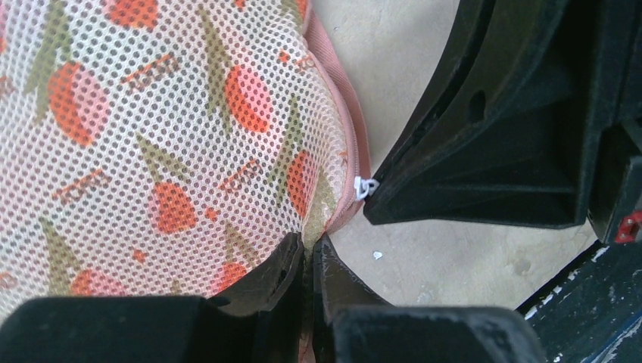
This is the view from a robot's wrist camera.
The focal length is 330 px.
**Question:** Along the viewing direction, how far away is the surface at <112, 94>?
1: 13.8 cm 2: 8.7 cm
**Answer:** 1

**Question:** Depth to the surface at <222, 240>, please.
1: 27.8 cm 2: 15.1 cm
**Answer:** 2

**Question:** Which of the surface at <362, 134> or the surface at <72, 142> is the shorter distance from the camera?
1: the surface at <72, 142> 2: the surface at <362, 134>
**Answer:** 1

